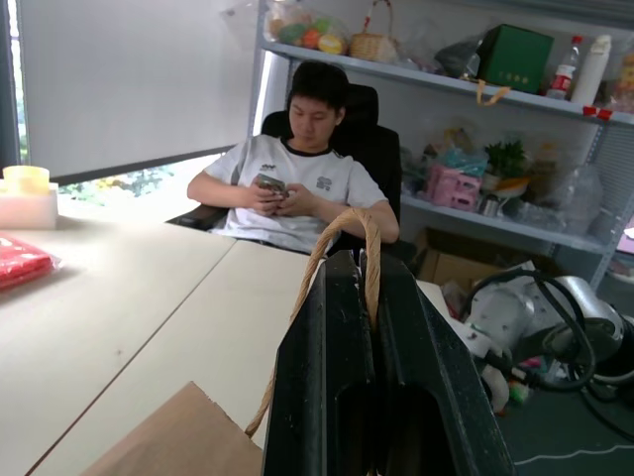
(1) Does the spot at pixel (x=220, y=189) fall at a range of less than 26 inches from the camera? Yes or no?
Solution: No.
(2) Does the spot at pixel (x=161, y=282) fall at a range of less than 9 inches from the camera? Yes or no?
Solution: No.
(3) Does the spot at pixel (x=234, y=241) fall at a range of less than 20 inches from the camera? Yes or no?
Solution: No.
(4) Does the spot at pixel (x=21, y=340) fall at a range of less than 7 inches from the camera? Yes or no?
Solution: No.
(5) Does the spot at pixel (x=611, y=43) fall at a range of less than 20 inches from the camera? Yes or no?
Solution: No.
(6) Does the spot at pixel (x=89, y=447) fall at a range of less than 30 inches from the camera? Yes or no?
Solution: Yes.
